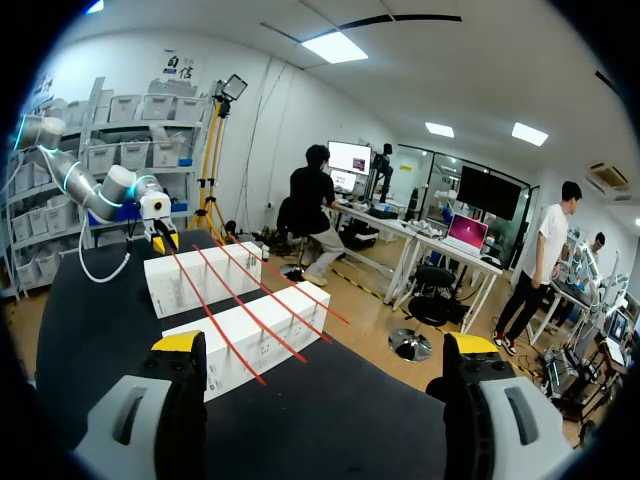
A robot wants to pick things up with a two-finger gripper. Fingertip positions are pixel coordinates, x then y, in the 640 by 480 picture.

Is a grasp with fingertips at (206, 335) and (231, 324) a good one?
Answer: Yes

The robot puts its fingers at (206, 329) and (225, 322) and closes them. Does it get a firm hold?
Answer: Yes

